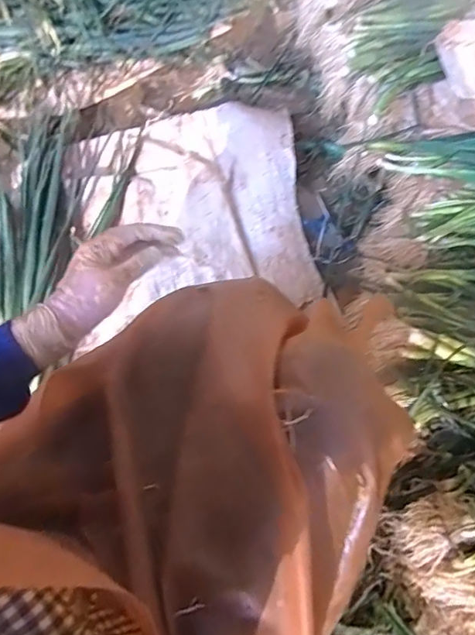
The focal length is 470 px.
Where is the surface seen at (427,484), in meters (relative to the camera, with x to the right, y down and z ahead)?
(0.265, 0.218, 0.655)

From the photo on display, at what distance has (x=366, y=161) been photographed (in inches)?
33.22

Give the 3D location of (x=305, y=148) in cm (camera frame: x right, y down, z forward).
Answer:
(14.9, -36.6, 93.2)

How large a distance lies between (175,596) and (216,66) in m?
1.015

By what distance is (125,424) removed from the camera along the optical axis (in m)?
0.506

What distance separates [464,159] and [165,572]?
2.351ft

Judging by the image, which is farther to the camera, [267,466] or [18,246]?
[18,246]

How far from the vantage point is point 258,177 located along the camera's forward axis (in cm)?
88.6

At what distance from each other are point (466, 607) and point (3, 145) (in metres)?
1.171

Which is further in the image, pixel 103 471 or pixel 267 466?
pixel 103 471

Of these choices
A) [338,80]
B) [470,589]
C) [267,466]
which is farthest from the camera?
[338,80]

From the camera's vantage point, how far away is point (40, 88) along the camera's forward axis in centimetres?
111.8

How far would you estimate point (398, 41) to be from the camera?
2.522 ft

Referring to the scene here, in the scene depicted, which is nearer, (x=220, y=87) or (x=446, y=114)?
(x=446, y=114)

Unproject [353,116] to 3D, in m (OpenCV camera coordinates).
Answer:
(0.231, -0.402, 0.843)

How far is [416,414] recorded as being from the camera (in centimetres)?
64.8

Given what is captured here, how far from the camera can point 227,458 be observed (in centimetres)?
44.9

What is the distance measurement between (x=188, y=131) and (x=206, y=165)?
0.380 ft

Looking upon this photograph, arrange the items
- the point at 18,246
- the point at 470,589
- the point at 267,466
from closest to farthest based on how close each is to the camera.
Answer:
the point at 267,466
the point at 470,589
the point at 18,246

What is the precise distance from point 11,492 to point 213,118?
2.529 feet

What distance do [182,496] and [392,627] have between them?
362mm

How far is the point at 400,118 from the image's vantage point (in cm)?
80.1

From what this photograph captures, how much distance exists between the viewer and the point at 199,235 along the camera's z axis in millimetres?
891
